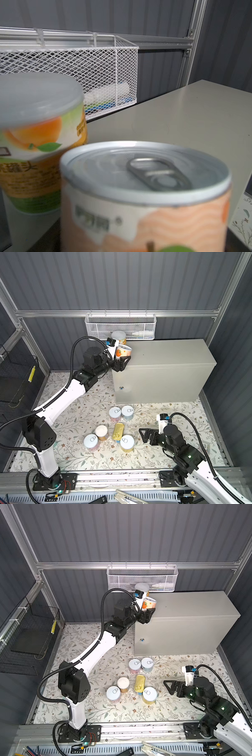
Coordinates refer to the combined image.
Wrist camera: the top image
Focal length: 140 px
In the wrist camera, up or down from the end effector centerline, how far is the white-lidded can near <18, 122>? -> 2.1 in up.
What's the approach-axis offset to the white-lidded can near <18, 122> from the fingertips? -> 0.4 in.
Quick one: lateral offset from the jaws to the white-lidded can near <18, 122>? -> 2.6 in to the left.
